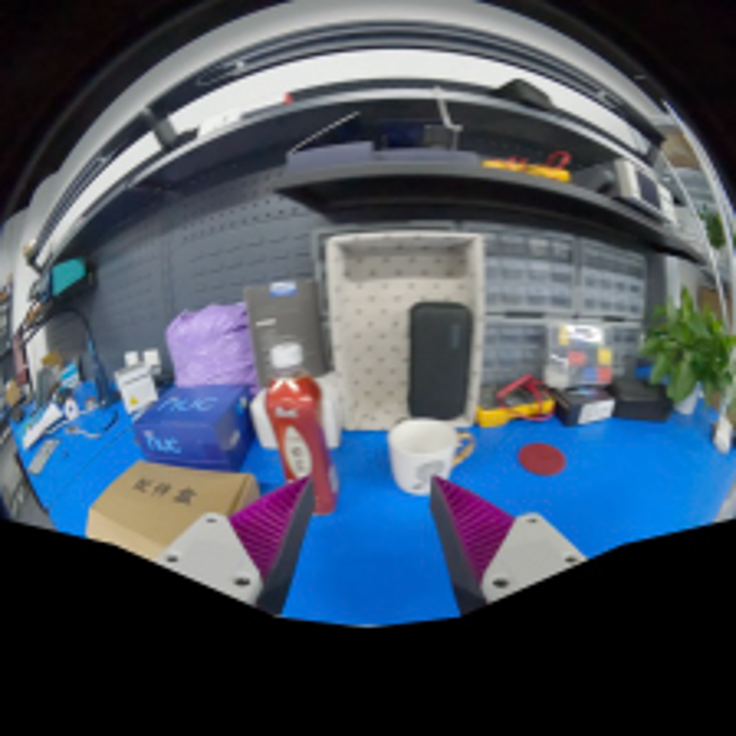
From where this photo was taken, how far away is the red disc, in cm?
Roughly 38.9 cm from the viewpoint.
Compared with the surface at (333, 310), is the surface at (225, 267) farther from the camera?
yes
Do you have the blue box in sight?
yes
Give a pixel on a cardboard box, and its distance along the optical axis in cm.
(172, 504), 26.5 cm
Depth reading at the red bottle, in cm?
It's 29.5 cm away.
